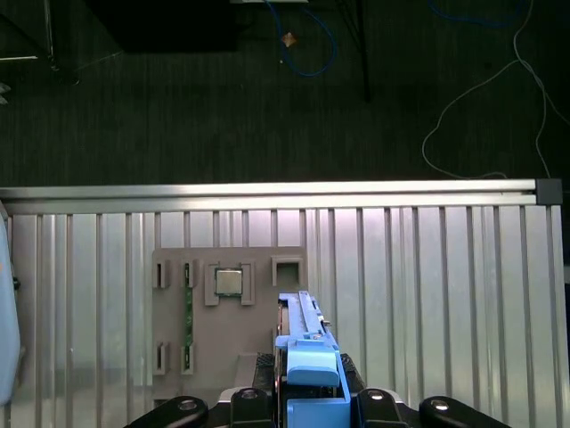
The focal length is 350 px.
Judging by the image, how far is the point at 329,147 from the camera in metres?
1.32

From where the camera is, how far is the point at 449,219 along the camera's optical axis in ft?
1.64

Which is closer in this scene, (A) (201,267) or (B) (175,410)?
(B) (175,410)

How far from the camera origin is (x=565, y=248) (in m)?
0.55

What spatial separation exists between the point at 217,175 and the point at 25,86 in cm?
77.4

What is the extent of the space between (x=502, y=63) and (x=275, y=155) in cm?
97.6

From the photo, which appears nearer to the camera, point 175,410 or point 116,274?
point 175,410

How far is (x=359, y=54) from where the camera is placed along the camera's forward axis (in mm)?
1344

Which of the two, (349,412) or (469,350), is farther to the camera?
(469,350)

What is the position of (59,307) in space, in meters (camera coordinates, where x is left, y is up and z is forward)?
(0.304, -0.120, 0.469)

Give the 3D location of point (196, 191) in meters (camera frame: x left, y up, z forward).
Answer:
(0.122, 0.037, 0.484)

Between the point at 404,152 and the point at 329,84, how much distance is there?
38.3cm

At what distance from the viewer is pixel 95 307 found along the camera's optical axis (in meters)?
0.47

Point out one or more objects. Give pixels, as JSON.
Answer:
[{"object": "disk", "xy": [305, 342]}]

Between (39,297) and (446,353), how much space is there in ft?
1.84

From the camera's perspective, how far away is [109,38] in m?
1.30

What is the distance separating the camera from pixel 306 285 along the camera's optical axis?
47.8cm

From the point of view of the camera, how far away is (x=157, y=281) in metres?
0.45
